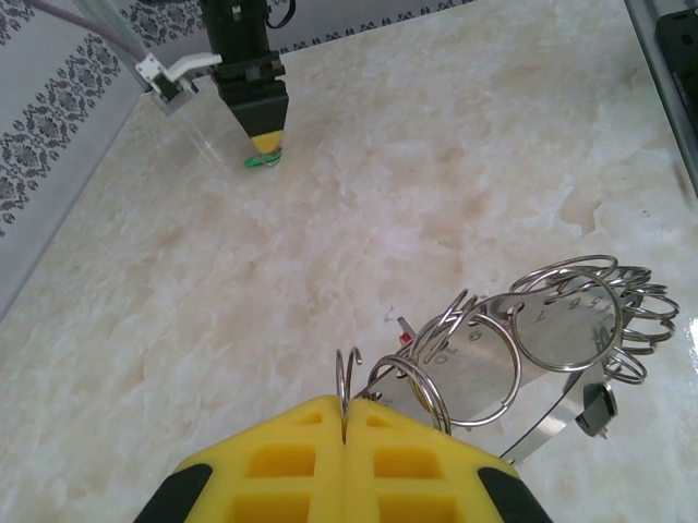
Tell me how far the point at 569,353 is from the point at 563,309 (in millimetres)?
16

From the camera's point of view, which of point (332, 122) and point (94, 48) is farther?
point (94, 48)

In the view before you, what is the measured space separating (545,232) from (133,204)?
1.601ft

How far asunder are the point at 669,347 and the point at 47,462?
1.596 feet

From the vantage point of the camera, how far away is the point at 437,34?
0.524 m

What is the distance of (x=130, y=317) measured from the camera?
1.437ft

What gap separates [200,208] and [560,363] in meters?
0.449

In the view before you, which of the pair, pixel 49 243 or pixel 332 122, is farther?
pixel 49 243

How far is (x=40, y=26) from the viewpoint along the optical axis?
2.060 feet

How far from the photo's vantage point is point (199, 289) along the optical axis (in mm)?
426

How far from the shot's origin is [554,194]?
0.340 m

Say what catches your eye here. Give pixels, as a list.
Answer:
- keyring (492,376)

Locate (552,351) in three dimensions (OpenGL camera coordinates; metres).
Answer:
(0.060, -0.025, -0.122)

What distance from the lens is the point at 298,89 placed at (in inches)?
22.30

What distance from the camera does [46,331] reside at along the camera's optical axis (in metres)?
0.475

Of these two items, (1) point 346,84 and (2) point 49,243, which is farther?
(2) point 49,243

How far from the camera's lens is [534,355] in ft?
0.401

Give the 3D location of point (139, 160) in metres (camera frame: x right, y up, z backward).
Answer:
(-0.293, 0.151, -0.616)
